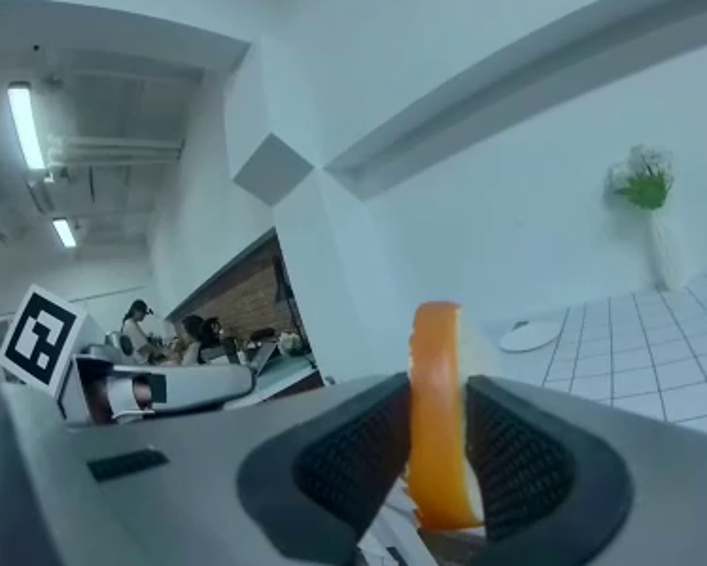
Q: Estimate the distance from the camera to the slice. (in m) Digits only.
A: 0.110
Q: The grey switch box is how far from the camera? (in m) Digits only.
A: not found
